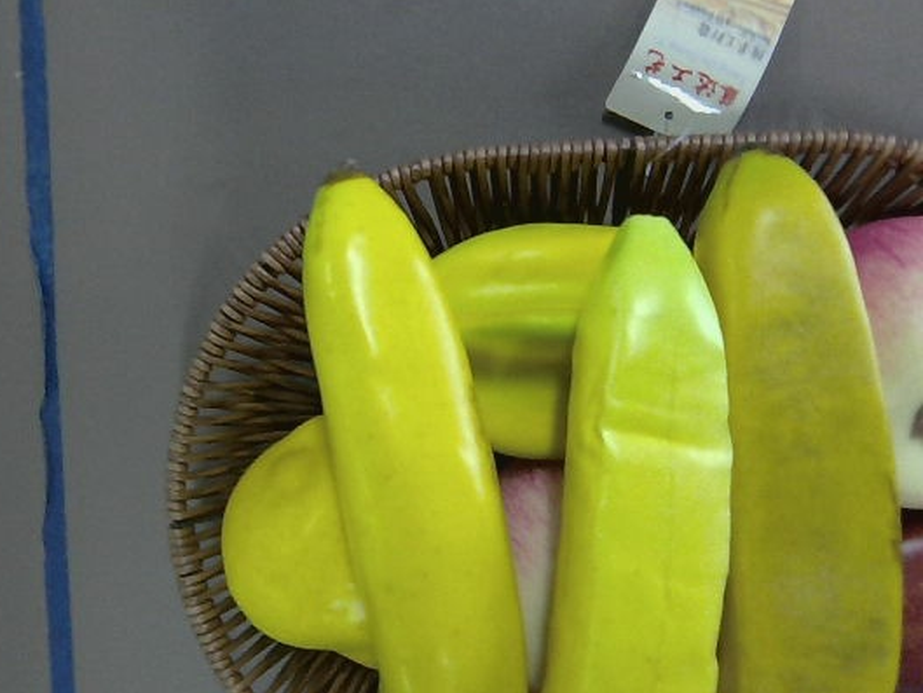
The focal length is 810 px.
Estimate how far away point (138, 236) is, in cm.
30.5
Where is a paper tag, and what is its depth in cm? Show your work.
Location: (697, 65)
Endpoints: (653, 11), (766, 66)
Span in the image = √((766 − 653)² + (66 − 11)²) = 126 px
True span ≈ 4.2 cm
Depth = focal length × true span ÷ span in the image = 810 × 4.2 ÷ 126 = 27.0 cm
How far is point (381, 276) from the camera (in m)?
0.20
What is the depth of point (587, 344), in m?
0.20
